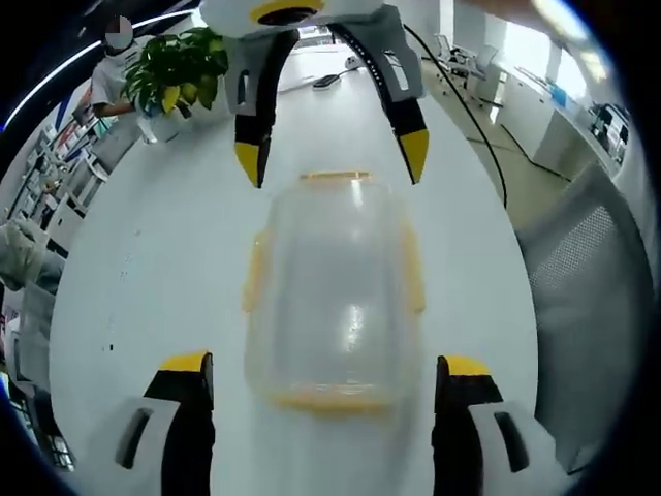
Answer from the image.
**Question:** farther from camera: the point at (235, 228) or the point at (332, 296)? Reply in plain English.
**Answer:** The point at (235, 228), by depth.

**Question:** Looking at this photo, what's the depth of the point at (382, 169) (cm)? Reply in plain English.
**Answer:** Roughly 28.1 cm.

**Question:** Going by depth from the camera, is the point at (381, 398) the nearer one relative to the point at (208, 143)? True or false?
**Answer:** true

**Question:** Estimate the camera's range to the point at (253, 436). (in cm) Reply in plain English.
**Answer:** It's roughly 14.7 cm from the lens.

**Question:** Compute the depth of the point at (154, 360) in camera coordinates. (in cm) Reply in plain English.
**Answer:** Maybe 18.7 cm.

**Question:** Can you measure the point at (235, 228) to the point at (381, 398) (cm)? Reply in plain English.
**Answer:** Roughly 25.1 cm in a straight line.

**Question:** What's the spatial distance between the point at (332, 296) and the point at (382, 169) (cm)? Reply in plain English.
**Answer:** The distance is about 18.9 cm.

